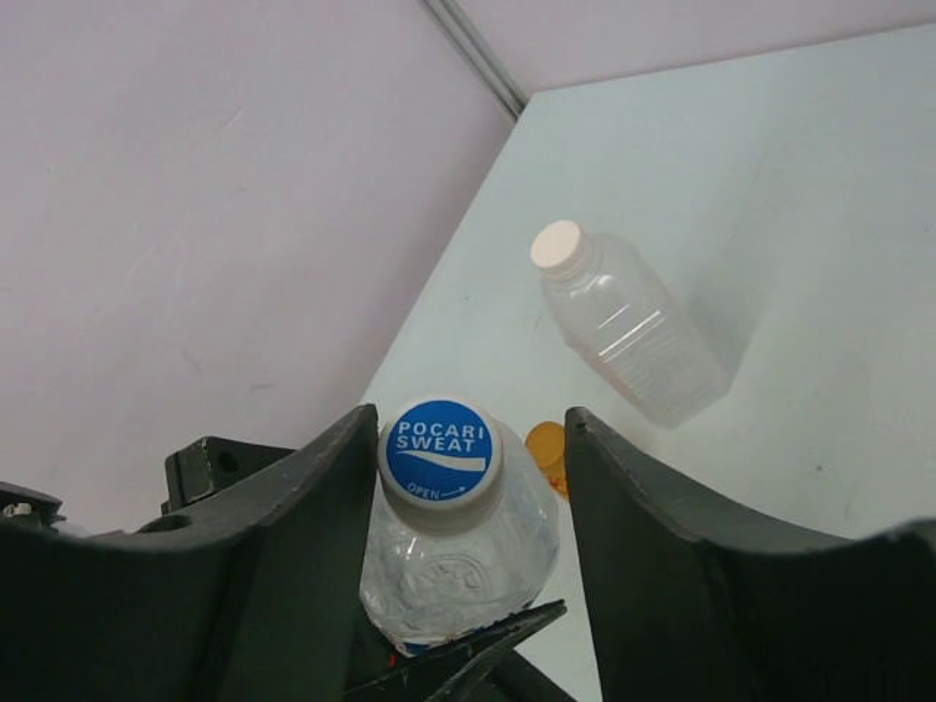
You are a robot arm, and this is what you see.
### which object is closer to the fingertips, the white cap at x=560, y=252 or the blue-edged label at x=440, y=446? just the name please.
The blue-edged label.

### If the robot picked up the large bottle at x=462, y=540, which way would it have to carry it in the image to reach the white cap at x=560, y=252, down or up?
Up.

### Moving the white cap at x=560, y=252 so it sits at the large bottle at x=462, y=540: farther from the camera, or closer to the camera?
Closer.

